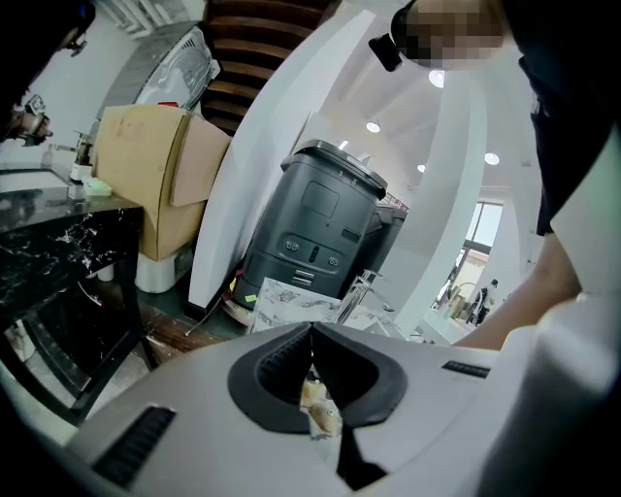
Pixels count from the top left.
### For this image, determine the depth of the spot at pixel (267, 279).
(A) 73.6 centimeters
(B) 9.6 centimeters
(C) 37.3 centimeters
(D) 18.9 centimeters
(C)

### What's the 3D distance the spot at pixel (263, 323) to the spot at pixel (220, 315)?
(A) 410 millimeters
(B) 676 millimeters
(B)

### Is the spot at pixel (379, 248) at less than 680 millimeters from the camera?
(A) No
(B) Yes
(A)

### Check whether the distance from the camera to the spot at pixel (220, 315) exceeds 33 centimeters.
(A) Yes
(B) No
(A)

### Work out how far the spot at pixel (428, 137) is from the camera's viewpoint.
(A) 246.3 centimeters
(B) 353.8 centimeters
(B)

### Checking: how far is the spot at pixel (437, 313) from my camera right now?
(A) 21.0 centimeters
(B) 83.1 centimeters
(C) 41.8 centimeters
(B)

